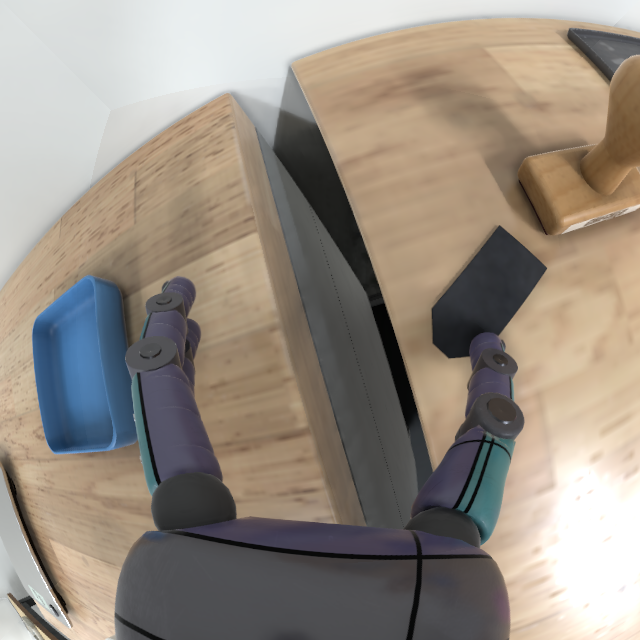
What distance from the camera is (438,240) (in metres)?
0.107

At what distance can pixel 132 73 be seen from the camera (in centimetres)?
11.0

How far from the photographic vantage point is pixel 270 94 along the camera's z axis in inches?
6.40

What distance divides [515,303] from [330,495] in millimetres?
101

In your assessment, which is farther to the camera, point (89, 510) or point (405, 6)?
point (89, 510)

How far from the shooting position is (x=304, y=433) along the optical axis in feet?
0.371

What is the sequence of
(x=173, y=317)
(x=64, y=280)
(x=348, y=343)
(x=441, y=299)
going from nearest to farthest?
(x=173, y=317) < (x=441, y=299) < (x=64, y=280) < (x=348, y=343)

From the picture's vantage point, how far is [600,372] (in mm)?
84

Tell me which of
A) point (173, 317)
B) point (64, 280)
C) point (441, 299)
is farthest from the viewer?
point (64, 280)

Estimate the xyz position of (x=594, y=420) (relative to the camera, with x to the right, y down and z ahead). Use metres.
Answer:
(0.107, 0.039, 0.083)

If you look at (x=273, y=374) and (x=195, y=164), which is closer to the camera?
(x=273, y=374)

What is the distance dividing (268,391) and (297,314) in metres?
0.041

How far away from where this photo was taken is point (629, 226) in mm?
84

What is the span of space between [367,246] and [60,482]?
0.272m

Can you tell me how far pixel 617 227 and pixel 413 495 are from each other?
465 millimetres

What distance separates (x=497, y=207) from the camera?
102 millimetres

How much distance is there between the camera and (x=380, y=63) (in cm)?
12.3

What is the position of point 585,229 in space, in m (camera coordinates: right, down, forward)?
(0.109, -0.037, 0.091)

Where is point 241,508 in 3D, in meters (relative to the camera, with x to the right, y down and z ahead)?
(-0.035, 0.083, 0.116)

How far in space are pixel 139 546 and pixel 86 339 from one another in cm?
17.2

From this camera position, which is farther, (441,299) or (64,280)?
(64,280)

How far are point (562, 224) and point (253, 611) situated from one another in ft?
0.409

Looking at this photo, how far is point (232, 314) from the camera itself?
12.6 cm
